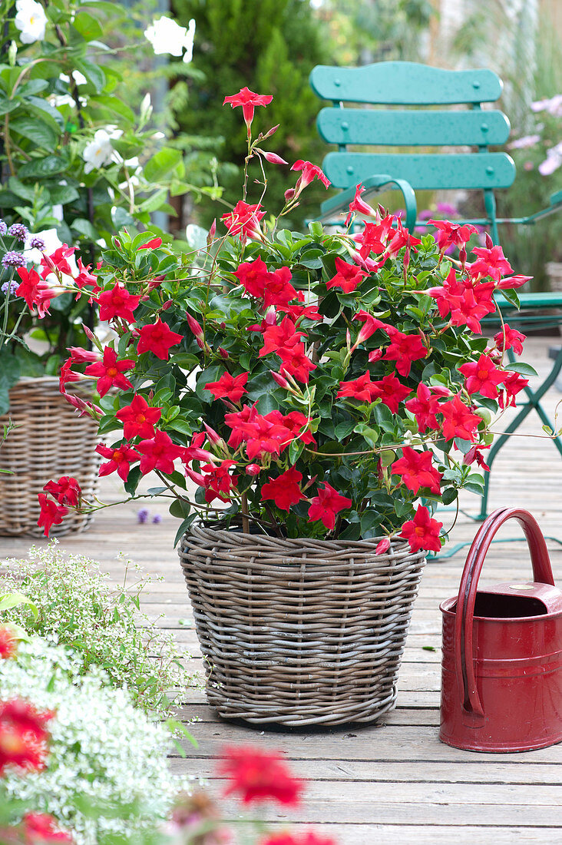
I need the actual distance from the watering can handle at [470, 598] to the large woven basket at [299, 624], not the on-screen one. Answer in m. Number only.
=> 0.26
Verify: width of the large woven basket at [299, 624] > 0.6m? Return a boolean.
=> False
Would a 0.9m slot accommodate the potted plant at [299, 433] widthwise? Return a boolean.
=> True
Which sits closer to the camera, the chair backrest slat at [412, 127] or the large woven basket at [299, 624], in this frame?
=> large woven basket
